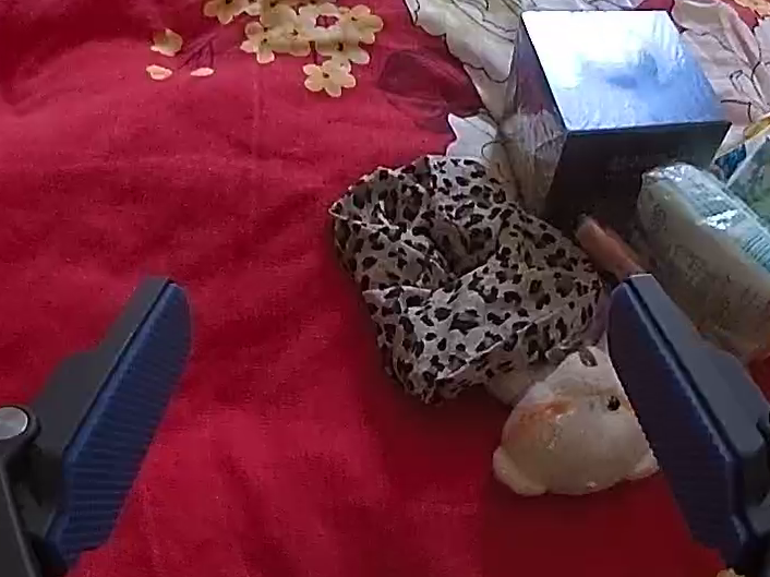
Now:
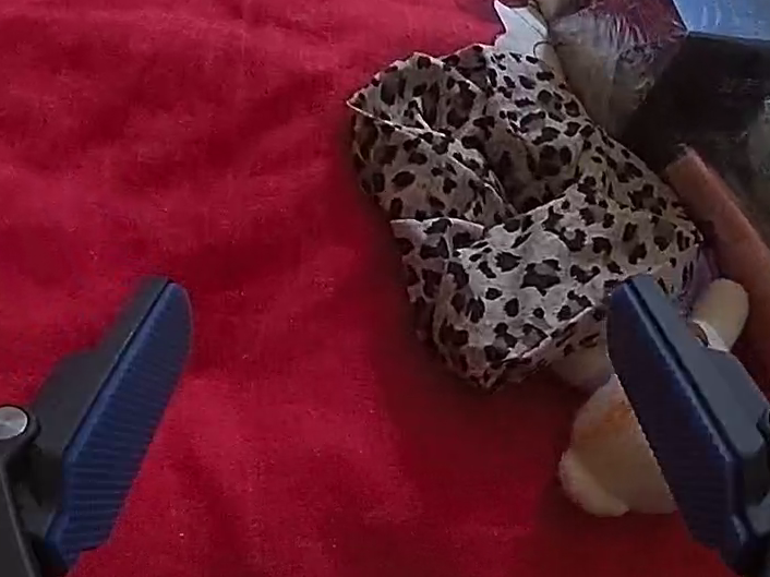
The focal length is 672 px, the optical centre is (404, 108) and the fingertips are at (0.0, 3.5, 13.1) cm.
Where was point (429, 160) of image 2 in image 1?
[386, 247]
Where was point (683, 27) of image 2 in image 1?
[564, 129]
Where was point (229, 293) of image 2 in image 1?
[251, 349]
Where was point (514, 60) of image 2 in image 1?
[453, 165]
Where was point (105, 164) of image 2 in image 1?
[160, 266]
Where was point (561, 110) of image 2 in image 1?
[489, 199]
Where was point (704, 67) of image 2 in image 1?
[592, 154]
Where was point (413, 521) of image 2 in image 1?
[385, 501]
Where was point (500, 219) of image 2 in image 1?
[442, 284]
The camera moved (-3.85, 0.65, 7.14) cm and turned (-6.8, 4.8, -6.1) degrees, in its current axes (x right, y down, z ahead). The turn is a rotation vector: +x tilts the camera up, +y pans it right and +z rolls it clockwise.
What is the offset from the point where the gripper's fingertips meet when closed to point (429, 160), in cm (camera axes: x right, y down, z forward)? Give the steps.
In image 1: (386, 247)
Lens distortion: small
With the camera's turn undone = (386, 247) rotated by (6.8, -4.8, 6.1) degrees = (320, 161)
Parallax in x = 320 - 429 = -109 px
Pixels from centre = 320 - 404 = -84 px
Depth = (focal length × move right - pixels from centre × move ahead) / parallax = (672 × (-3.85) - (-84) × 7.14) / (-109) = (-2587.2 - (-599.76)) / (-109) = -1987.44 / (-109) = 18.2 cm
Right of the camera = (x - centre x) × depth / focal length = (429 - 404) × 18.2 / 672 = 0.7 cm
Down from the camera = (y - centre y) × depth / focal length = (160 - 108) × 18.2 / 672 = 1.4 cm
From the fingertips = (right, down, depth) - fingertips = (0.7, 1.4, 18.2) - (0.0, 3.5, 13.1) = (0.7, -2.1, 5.1) cm
If I closed now, would that point be between the fingertips? no
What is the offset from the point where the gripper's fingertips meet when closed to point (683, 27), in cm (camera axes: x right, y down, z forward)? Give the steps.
In image 1: (564, 129)
Lens distortion: too large to triangulate
Estimated depth ≈ 17.4 cm
Right of the camera ≈ 7.7 cm
Down from the camera ≈ -2.2 cm
From the fingertips = (right, down, depth) - fingertips = (7.7, -2.2, 17.4) - (0.0, 3.5, 13.1) = (7.7, -5.7, 4.3) cm
If I closed now, would that point be between the fingertips? no
